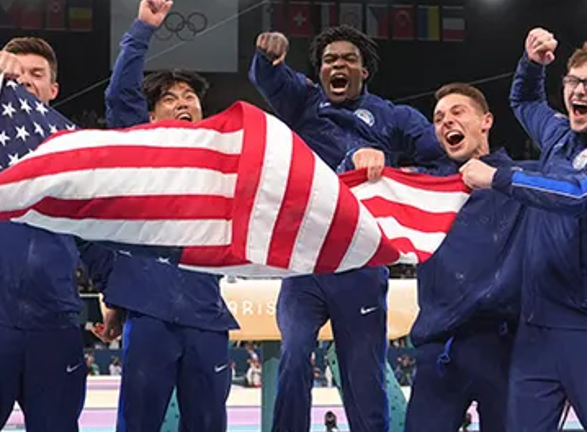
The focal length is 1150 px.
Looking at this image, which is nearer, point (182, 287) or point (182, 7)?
point (182, 287)

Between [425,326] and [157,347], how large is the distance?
3.68ft

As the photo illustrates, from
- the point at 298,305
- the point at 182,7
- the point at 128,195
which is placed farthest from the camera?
the point at 182,7

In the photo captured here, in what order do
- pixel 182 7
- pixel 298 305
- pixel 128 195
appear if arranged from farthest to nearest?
1. pixel 182 7
2. pixel 298 305
3. pixel 128 195

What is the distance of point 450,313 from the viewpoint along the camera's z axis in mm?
4629

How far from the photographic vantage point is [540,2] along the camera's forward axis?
112ft

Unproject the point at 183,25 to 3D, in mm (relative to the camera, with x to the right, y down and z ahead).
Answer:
(-2740, -4745, 28920)

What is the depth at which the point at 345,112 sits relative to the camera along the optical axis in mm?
5366

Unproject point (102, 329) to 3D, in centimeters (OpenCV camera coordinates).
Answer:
(-95, 56, 567)

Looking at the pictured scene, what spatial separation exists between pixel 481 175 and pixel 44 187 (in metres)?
1.59

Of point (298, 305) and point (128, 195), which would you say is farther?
point (298, 305)

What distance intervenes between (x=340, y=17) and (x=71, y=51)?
755 centimetres

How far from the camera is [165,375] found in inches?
190

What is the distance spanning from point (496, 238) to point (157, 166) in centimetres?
143

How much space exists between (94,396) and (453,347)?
13.5 metres

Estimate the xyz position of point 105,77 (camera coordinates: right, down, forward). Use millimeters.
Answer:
(-5210, -3819, 31948)

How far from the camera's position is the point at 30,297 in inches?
175

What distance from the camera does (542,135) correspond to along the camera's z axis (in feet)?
16.4

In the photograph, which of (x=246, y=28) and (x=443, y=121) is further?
(x=246, y=28)

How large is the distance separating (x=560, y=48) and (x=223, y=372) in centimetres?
3135

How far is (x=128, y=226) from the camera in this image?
168 inches

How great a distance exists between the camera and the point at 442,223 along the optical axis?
15.6 feet

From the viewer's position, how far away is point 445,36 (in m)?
33.1
